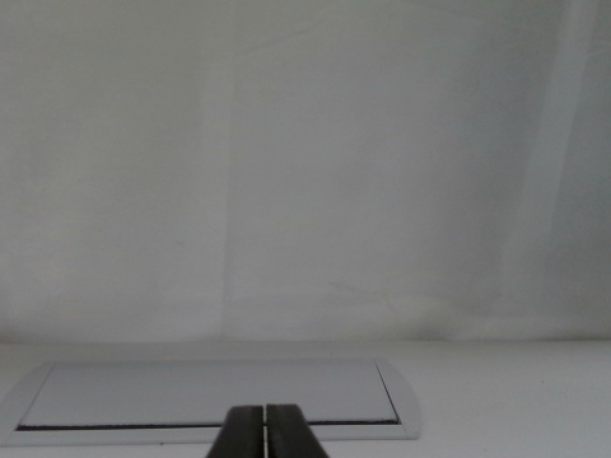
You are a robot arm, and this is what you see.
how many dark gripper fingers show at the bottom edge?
There are two, side by side.

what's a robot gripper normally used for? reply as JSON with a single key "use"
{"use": "grasping and holding objects"}

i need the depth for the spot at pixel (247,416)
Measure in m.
Around 0.102 meters.

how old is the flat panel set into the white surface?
Can't tell its age from a photo.

